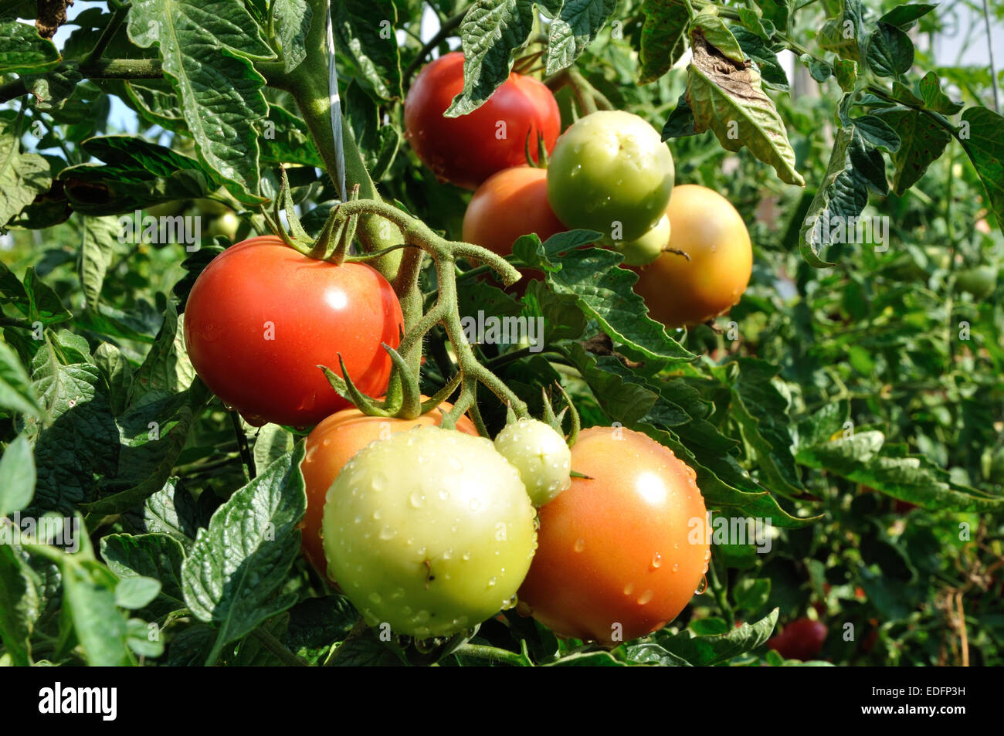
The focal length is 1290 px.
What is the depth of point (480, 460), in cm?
38.8
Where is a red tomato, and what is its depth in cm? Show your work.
Location: (287, 330)
Endpoints: (184, 324), (398, 337)
Size in the image = sqrt((398 - 184)^2 + (337 - 324)^2) = 214 px
Real size: about 7.3 cm
Depth = focal length * real size / size in the image = 1290 * 7.3 / 214 = 44.0 cm
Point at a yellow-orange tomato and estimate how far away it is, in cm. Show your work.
Location: (618, 541)
Endpoints: (583, 638), (653, 441)
Size in the image = sqrt((653 - 583)^2 + (638 - 441)^2) = 209 px
Real size: about 7.1 cm
Depth = focal length * real size / size in the image = 1290 * 7.1 / 209 = 43.8 cm
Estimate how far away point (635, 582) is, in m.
0.434
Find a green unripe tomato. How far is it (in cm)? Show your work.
Location: (428, 531)
Endpoints: (321, 525), (534, 537)
Size in the image = sqrt((534 - 321)^2 + (537 - 525)^2) = 213 px
Real size: about 6.3 cm
Depth = focal length * real size / size in the image = 1290 * 6.3 / 213 = 38.2 cm
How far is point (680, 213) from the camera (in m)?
0.579
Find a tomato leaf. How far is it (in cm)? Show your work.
Location: (248, 551)
Endpoints: (208, 662), (300, 443)
Size in the image = sqrt((300 - 208)^2 + (662 - 443)^2) = 238 px
Real size: about 7.3 cm
Depth = focal length * real size / size in the image = 1290 * 7.3 / 238 = 39.6 cm
